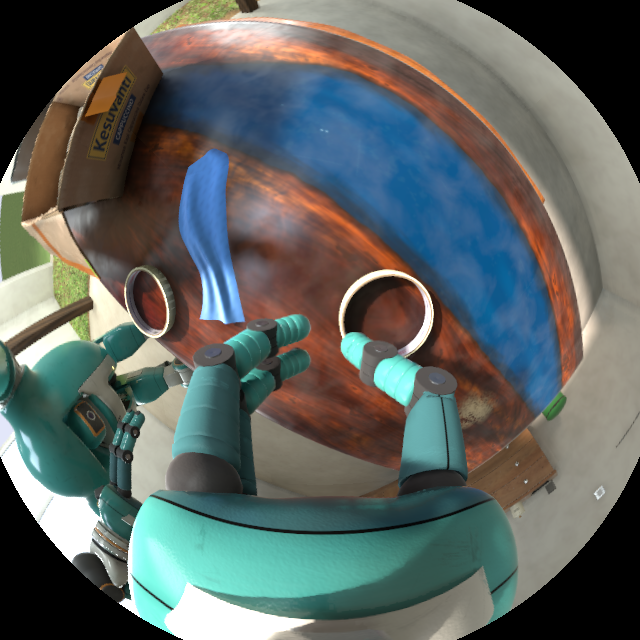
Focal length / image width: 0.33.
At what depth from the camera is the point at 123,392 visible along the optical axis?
0.454 m

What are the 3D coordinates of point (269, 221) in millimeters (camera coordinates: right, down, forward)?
(-41, -79, 153)

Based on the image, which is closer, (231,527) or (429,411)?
(231,527)

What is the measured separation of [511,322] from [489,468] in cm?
169.2

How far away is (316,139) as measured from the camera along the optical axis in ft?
0.405

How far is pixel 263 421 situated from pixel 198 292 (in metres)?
1.385

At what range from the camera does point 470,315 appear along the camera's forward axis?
0.170 m

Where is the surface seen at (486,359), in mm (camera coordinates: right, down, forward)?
(194, 46, 187)

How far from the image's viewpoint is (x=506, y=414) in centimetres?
22.4

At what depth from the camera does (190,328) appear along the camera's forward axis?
0.645 feet

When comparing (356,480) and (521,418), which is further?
(356,480)

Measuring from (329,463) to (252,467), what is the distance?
1.850 m

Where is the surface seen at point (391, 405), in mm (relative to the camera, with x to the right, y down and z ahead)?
(82, 98, 217)

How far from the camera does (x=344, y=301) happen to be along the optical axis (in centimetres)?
16.3

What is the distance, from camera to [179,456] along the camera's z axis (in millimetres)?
33

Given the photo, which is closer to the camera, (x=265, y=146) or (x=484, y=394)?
(x=265, y=146)

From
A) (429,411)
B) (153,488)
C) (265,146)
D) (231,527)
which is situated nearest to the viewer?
(231,527)

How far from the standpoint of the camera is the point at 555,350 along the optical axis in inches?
6.89

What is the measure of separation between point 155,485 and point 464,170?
2.412 meters

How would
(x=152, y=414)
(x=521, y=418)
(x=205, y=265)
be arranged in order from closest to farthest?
1. (x=205, y=265)
2. (x=521, y=418)
3. (x=152, y=414)

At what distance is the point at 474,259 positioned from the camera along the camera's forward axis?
149 mm

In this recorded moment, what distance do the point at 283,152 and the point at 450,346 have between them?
0.235 m

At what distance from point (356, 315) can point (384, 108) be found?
0.190 m
